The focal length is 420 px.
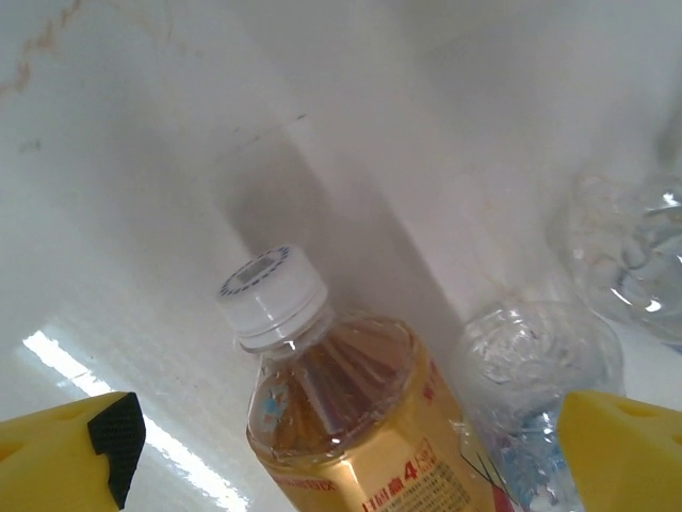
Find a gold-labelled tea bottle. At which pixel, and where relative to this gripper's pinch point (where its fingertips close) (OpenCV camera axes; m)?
(352, 427), offset (0.001, 0.012, 0.021)

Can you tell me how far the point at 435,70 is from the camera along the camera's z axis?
0.161m

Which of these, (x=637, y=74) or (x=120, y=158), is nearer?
(x=120, y=158)

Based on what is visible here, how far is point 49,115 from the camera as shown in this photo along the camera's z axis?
0.411 ft

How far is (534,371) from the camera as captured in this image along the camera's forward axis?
0.211 metres

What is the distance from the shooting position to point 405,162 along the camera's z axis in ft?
0.541

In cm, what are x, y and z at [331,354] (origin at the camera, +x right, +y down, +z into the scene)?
(-0.3, 3.1, 13.0)

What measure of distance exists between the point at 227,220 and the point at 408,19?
9.9cm

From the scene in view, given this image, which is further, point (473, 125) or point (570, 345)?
point (570, 345)

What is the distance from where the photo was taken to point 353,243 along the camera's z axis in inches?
6.51

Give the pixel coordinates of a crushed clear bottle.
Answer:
[533,373]

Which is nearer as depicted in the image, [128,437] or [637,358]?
[128,437]

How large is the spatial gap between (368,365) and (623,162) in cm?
16.9

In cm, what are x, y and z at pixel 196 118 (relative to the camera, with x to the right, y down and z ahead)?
(-4.8, -4.5, 13.8)

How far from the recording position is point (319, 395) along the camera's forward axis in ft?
0.402

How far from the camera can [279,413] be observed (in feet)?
0.419

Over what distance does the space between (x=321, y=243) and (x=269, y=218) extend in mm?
22

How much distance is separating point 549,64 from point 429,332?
0.125m

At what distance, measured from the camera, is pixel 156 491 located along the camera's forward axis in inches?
6.32
